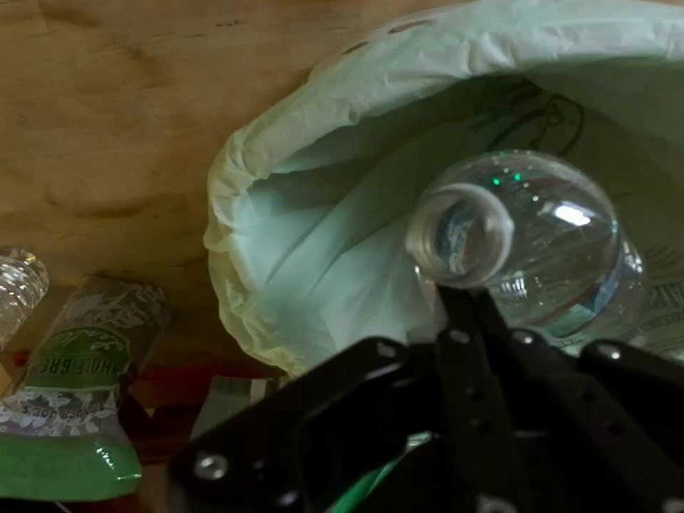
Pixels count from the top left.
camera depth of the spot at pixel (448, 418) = 91 millimeters.
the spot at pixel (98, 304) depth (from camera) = 470 millimeters.
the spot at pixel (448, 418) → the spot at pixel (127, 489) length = 368 millimeters.
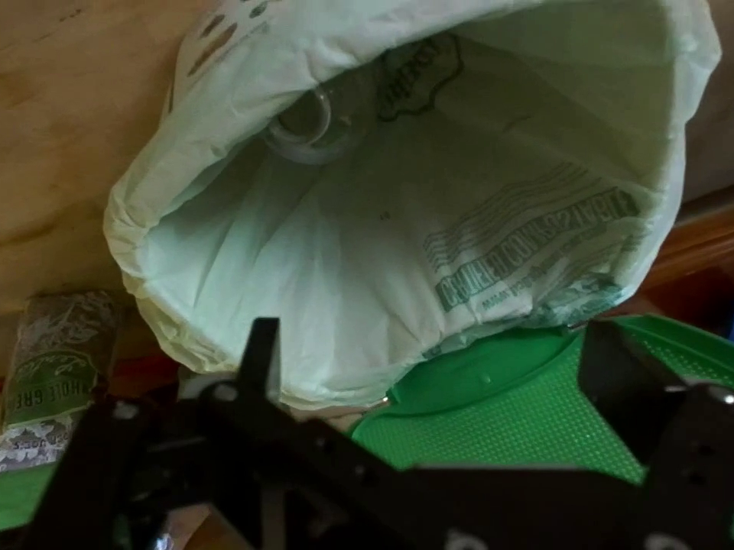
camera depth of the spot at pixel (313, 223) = 370 millimeters.
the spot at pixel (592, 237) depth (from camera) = 310 millimeters.
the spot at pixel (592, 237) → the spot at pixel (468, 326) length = 81 millimeters.
